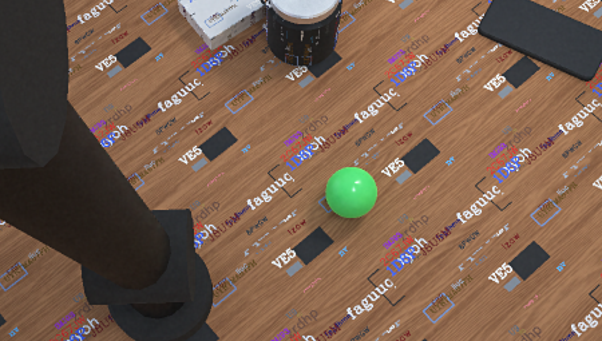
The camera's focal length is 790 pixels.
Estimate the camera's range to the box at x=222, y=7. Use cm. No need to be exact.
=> I'd say 98 centimeters.
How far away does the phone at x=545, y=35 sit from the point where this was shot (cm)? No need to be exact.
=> Depth: 100 centimeters.
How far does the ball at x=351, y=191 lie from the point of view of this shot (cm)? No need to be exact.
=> Its depth is about 86 centimeters.
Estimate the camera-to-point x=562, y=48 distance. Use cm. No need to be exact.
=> Depth: 99 centimeters.
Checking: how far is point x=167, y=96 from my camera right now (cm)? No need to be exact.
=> Depth: 96 centimeters.
